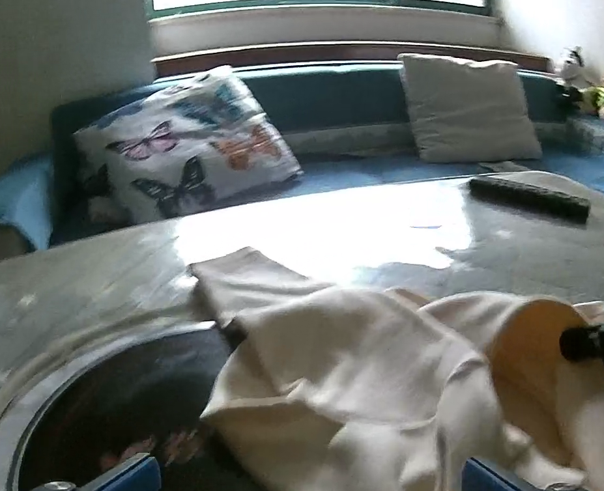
How far from the camera would you say point column 178, row 372 is?
(a) 0.15 m
(b) 0.70 m
(c) 0.32 m
(d) 1.53 m
(c) 0.32 m
Depth reading at point column 356, row 64?
(a) 4.55 m
(b) 2.08 m
(b) 2.08 m
For this photo, is point column 172, row 111 or point column 251, row 29 closer to the camera?
(a) point column 251, row 29
(b) point column 172, row 111
(b) point column 172, row 111
